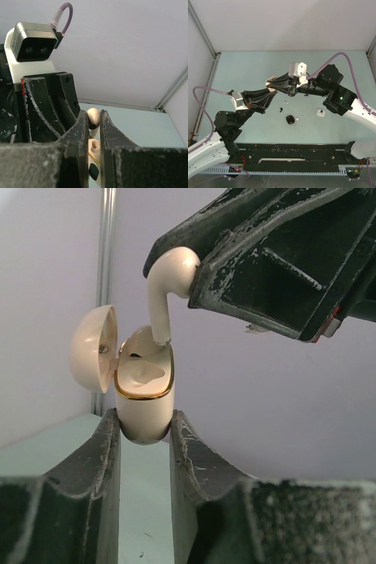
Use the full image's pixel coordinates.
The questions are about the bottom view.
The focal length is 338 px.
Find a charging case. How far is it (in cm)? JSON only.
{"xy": [142, 400], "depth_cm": 11.9}
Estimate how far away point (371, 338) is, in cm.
68.0
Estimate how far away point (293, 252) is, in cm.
12.8
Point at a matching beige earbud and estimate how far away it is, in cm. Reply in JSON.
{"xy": [165, 286], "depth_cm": 10.3}
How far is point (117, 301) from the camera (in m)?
0.980
